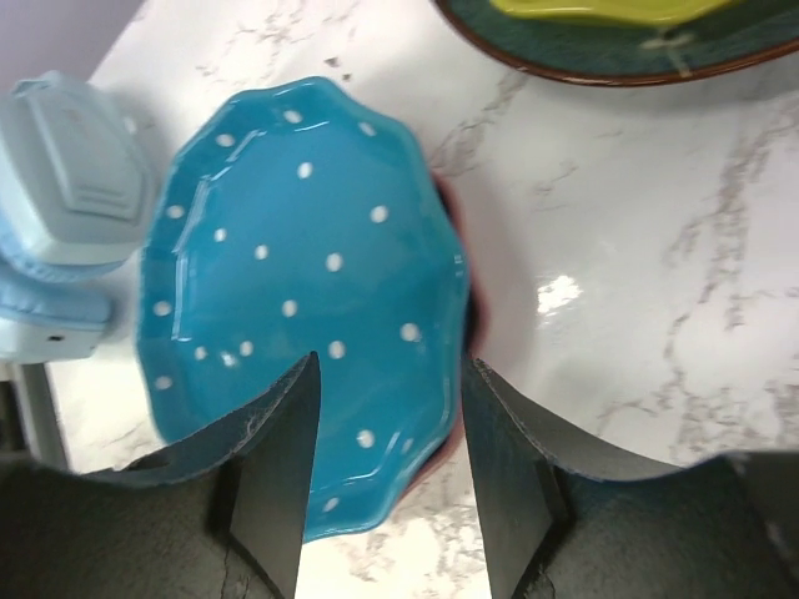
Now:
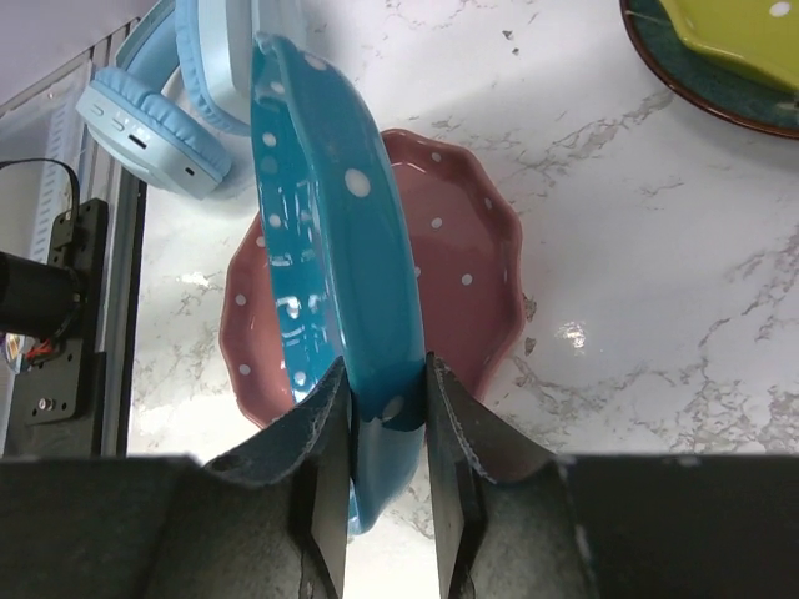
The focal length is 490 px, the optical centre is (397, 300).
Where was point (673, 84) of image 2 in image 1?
[519, 64]
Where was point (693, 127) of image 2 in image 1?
[564, 98]
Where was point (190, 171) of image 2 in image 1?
[55, 338]
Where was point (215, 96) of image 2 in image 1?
[38, 254]
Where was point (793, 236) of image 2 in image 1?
[723, 190]
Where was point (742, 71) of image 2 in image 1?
[586, 22]
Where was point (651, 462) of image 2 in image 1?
on the gripper
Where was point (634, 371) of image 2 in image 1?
[604, 410]
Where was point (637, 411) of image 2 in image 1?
hidden
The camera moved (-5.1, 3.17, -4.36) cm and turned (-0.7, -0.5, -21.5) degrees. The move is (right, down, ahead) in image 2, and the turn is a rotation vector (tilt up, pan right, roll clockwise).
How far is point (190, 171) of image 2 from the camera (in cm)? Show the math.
Match in image 1: (55, 338)
Lens distortion: small
With the camera's turn undone = (55, 338) rotated by (0.7, 0.5, 21.5) degrees = (72, 205)
Parallax in x = 72 - 190 = -118 px
Pixels from centre = 72 - 397 = -325 px
Depth = (focal length · move right - pixels from centre · move ahead) / parallax = (490 · (-5.1) - (-325) · (-4.36)) / (-118) = (-2499 - 1417) / (-118) = -3916 / (-118) = 33.2 cm
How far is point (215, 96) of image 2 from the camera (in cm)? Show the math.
Match in image 1: (38, 254)
Lens distortion: small
With the camera's turn undone = (38, 254) rotated by (0.7, 0.5, 21.5) degrees = (86, 121)
Parallax in x = 86 - 215 = -129 px
Pixels from centre = 86 - 397 = -311 px
Depth = (focal length · move right - pixels from centre · move ahead) / parallax = (490 · (-5.1) - (-311) · (-4.36)) / (-129) = (-2499 - 1355.96) / (-129) = -3854.96 / (-129) = 29.9 cm
